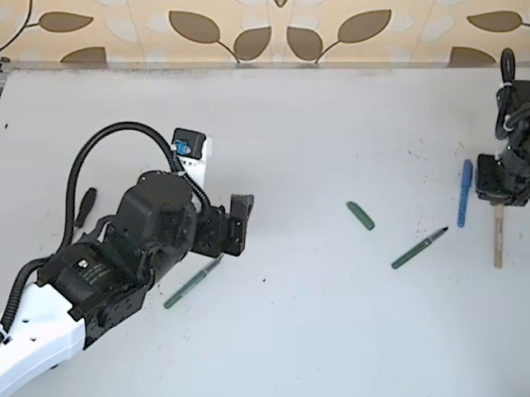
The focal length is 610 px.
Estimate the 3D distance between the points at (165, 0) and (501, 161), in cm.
64.7
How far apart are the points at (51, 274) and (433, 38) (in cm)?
90.9
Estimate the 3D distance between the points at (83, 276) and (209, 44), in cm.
73.8
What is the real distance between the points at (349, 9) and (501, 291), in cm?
56.1
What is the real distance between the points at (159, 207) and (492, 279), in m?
0.623
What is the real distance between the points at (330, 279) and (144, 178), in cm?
45.7
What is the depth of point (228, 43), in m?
1.225
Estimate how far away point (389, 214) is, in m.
1.005
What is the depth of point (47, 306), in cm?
52.3
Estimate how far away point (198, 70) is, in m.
1.232
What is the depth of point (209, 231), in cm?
68.6
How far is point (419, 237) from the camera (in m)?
0.977
